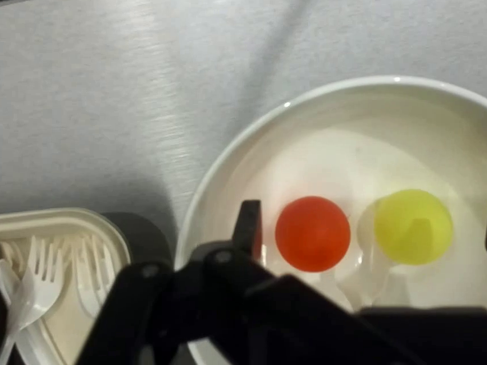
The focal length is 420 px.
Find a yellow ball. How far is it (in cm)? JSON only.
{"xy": [414, 227], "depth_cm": 21.3}
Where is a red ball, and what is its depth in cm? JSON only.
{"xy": [312, 234], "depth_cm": 21.2}
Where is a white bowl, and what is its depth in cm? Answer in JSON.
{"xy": [398, 81], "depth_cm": 16.5}
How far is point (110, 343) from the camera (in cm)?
8.5
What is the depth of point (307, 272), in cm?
23.4
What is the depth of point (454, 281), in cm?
23.9
